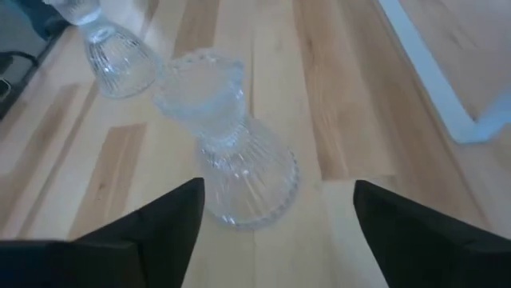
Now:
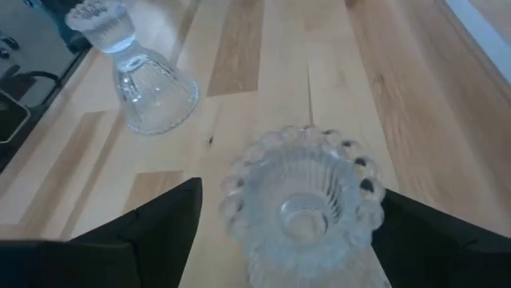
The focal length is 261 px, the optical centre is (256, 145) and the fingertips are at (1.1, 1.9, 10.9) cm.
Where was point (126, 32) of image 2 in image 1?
[93, 6]
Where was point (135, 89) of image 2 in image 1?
[105, 59]
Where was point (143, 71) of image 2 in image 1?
[111, 43]
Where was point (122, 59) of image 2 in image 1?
[91, 31]
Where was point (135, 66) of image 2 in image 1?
[103, 37]
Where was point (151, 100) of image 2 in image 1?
[120, 69]
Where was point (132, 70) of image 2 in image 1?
[101, 42]
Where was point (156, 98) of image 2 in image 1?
[125, 67]
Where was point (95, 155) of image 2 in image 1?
[70, 124]
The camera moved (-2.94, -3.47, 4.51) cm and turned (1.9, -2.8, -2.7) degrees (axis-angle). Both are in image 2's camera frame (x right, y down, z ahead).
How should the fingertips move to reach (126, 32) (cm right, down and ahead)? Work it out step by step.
Same point in image 1: (93, 6)
Lens distortion: small
With the camera's turn undone = (93, 6) rotated by (-1.9, 2.8, 2.7) degrees = (119, 14)
Shift in y = 14 - 32 = -18 px
Pixels from centre = 14 - 145 = -131 px
Depth = (focal length · move down - pixels from centre · move ahead) / shift = (261 · (-3.47) - (-131) · 4.51) / (-18) = (-905.67 - (-590.81)) / (-18) = -314.86 / (-18) = 17.5 cm
Right of the camera = (x - centre x) · depth / focal length = (126 - 256) · 17.5 / 261 = -8.7 cm
Down from the camera = (y - centre y) · depth / focal length = (32 - 145) · 17.5 / 261 = -7.6 cm
From the fingertips = (right, down, depth) - fingertips = (-8.7, -7.6, 17.5) - (1.1, 1.9, 10.9) = (-9.8, -9.5, 6.6) cm
Between the fingers? no
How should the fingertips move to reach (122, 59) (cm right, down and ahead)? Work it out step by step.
Same point in image 1: (91, 31)
Lens distortion: small
With the camera's turn undone = (91, 31) rotated by (-1.9, 2.8, 2.7) degrees = (116, 37)
Shift in y = 37 - 59 = -22 px
Pixels from centre = 37 - 145 = -108 px
Depth = (focal length · move down - pixels from centre · move ahead) / shift = (261 · (-3.47) - (-108) · 4.51) / (-22) = (-905.67 - (-487.08)) / (-22) = -418.59 / (-22) = 19.0 cm
Right of the camera = (x - centre x) · depth / focal length = (122 - 256) · 19.0 / 261 = -9.8 cm
Down from the camera = (y - centre y) · depth / focal length = (59 - 145) · 19.0 / 261 = -6.3 cm
From the fingertips = (right, down, depth) - fingertips = (-9.8, -6.3, 19.0) - (1.1, 1.9, 10.9) = (-10.9, -8.2, 8.1) cm
Between the fingers? no
